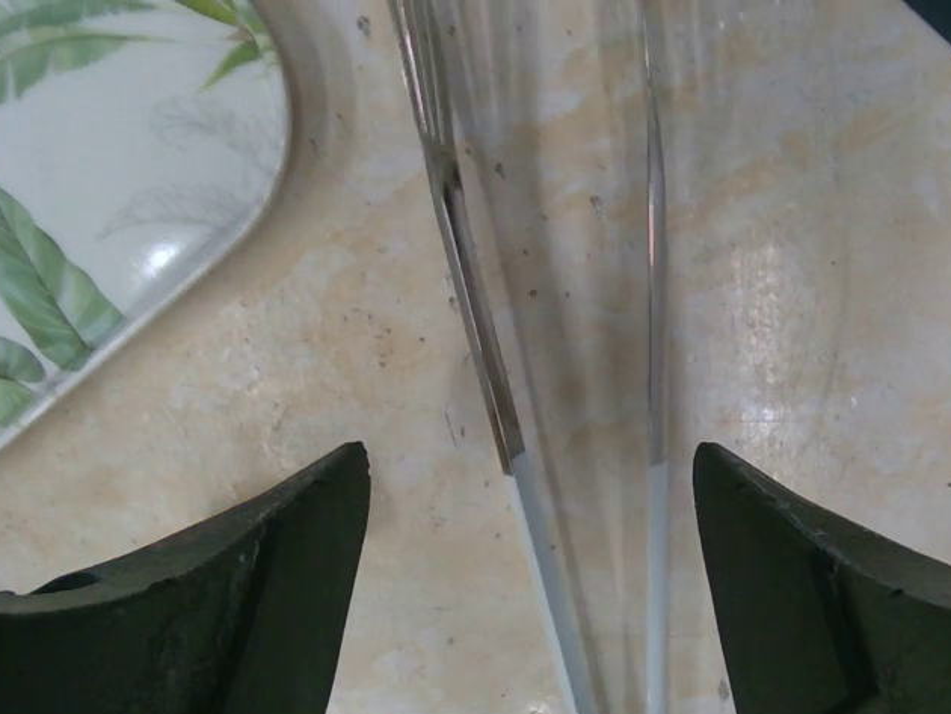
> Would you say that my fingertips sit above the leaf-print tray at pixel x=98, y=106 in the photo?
no
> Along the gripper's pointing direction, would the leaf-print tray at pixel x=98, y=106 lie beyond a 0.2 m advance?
no
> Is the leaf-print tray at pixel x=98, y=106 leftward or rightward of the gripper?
left
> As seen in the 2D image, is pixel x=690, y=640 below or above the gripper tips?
below
